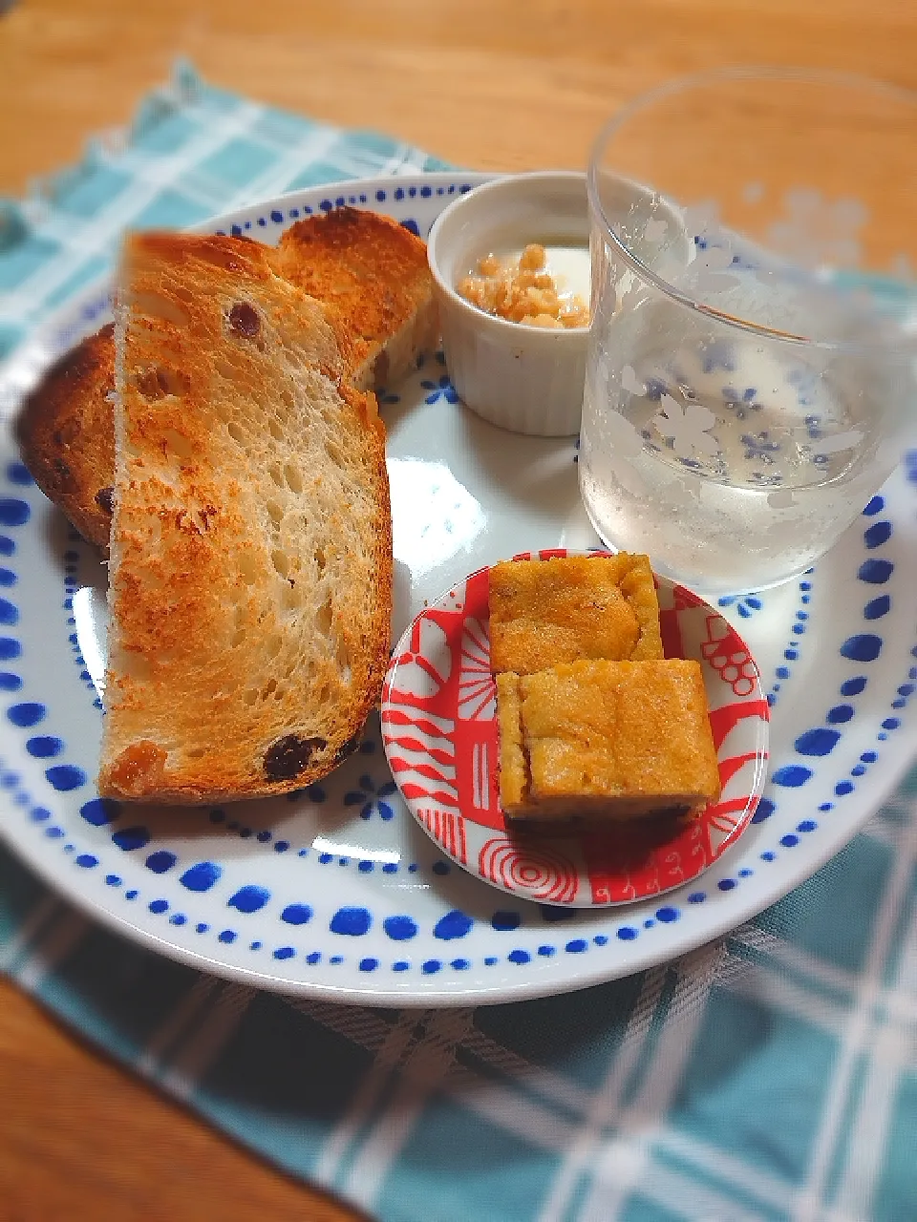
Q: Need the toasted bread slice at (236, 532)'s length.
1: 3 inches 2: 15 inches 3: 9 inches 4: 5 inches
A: 4: 5 inches
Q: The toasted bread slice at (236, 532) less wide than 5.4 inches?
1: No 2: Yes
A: 2: Yes
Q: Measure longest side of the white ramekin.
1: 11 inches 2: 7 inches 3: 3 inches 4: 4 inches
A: 3: 3 inches
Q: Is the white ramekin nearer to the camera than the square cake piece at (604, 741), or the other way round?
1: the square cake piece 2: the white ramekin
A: 1: the square cake piece
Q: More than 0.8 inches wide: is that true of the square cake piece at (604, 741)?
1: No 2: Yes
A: 2: Yes
